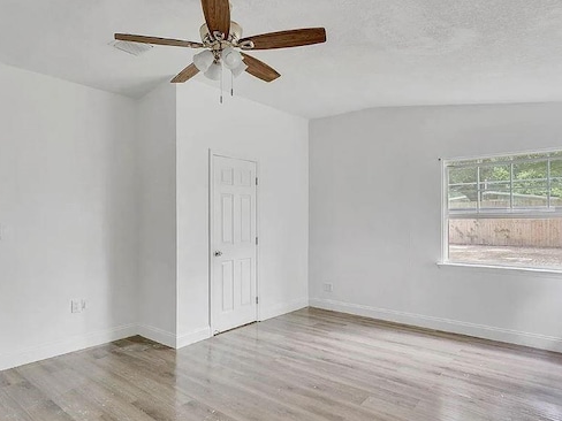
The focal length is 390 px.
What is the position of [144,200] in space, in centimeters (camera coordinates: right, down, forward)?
(-150, -10, 424)

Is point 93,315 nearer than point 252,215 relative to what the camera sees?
Yes

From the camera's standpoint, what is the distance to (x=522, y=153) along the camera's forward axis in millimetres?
4113

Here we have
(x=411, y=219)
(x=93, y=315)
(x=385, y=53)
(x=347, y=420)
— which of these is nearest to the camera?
(x=347, y=420)

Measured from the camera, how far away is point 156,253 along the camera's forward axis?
4086 millimetres

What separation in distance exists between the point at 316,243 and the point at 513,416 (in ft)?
10.9

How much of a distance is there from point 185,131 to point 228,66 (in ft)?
6.39

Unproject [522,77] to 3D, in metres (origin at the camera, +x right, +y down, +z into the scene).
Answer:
(1.97, -1.08, 3.32)

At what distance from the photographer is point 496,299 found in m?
4.21

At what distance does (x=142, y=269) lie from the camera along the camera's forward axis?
168 inches

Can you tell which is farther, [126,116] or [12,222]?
[126,116]

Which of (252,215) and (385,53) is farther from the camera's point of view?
(252,215)

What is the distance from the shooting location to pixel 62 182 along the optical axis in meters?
3.75

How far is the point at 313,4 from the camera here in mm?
2386

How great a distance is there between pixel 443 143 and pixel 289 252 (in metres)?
2.35

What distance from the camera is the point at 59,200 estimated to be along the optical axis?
3.72 metres

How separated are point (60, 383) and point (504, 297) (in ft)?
14.1

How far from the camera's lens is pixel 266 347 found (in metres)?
3.90

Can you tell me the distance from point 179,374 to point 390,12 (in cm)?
310

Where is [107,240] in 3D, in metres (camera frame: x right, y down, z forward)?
(-1.84, 0.33, 4.08)

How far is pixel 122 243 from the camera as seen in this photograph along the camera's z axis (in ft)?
13.8

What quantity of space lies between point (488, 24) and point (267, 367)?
3.03 meters

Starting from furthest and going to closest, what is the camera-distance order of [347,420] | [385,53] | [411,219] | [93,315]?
[411,219]
[93,315]
[385,53]
[347,420]
